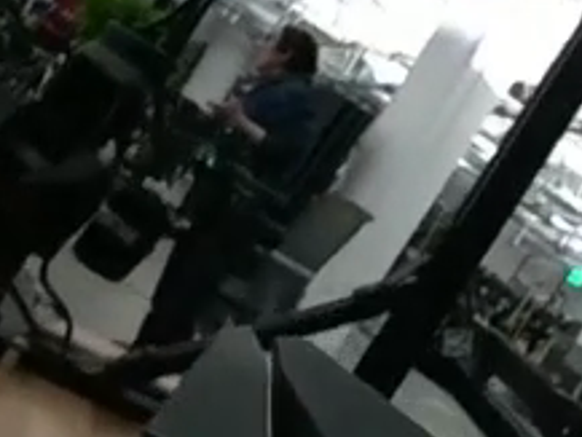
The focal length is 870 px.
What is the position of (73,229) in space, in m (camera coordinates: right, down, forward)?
(-0.147, 0.007, 0.575)

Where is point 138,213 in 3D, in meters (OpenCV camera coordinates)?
(-0.103, -0.003, 0.574)

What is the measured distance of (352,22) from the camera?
5.52 meters

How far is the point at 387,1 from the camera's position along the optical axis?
547.8cm

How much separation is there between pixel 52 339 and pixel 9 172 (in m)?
0.24

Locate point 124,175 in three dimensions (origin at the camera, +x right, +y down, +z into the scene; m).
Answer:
(-0.113, -0.029, 0.578)

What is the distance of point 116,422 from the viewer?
748mm

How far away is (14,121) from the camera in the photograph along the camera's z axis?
0.57 metres

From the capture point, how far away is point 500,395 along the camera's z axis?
1052mm

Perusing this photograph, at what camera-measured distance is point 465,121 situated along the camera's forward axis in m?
5.21

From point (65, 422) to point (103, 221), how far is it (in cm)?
20.3

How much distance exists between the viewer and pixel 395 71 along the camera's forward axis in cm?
547.7

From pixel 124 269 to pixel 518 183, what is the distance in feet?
1.31

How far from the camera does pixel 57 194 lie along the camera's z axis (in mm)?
557

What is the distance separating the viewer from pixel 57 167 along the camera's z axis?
558mm
